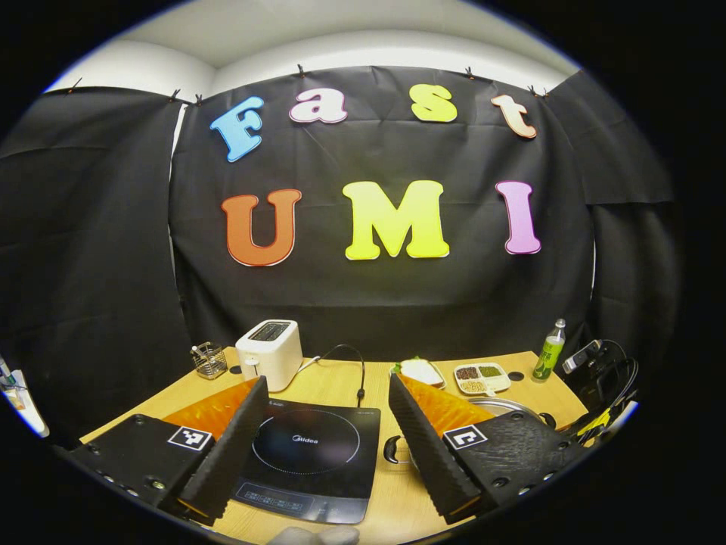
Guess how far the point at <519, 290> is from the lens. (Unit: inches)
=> It's roughly 29 in from the lens.
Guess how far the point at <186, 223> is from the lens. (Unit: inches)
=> It's roughly 29 in from the lens.
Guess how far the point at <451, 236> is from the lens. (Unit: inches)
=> It's roughly 29 in from the lens.
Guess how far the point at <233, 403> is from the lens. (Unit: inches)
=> It's roughly 4 in from the lens.
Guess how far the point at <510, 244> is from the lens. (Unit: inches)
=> It's roughly 28 in from the lens.
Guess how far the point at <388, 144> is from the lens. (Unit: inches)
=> It's roughly 28 in from the lens.
